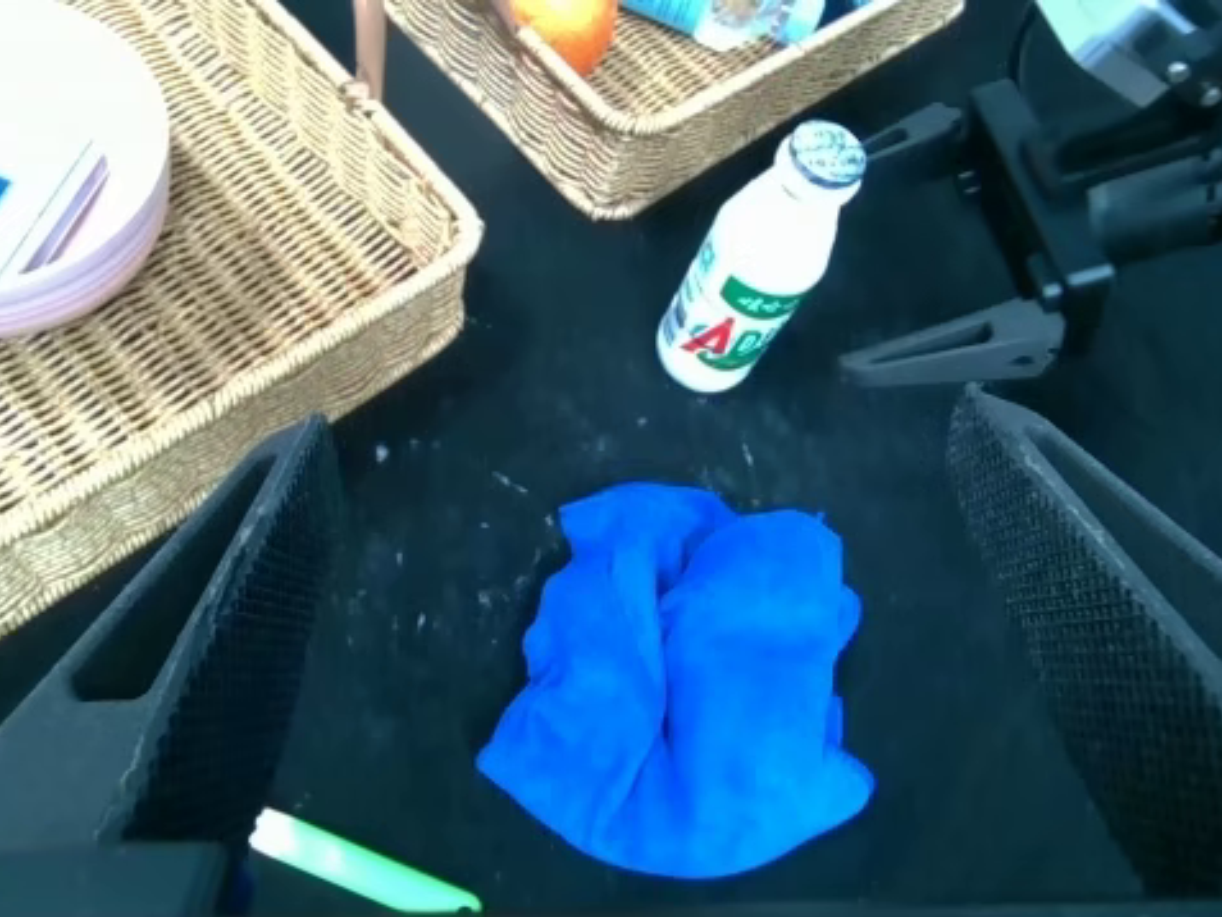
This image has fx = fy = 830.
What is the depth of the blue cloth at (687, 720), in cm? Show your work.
True size ≈ 14.2 cm
Edges: (653, 872), (734, 514)
Apparent size = √((734 - 653)² + (872 - 514)²) = 367 px
Depth = focal length × true size / apparent size = 830 × 14.2 / 367 = 32.1 cm
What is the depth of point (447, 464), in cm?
37.8
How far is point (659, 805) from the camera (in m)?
0.302
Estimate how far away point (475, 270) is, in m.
0.428
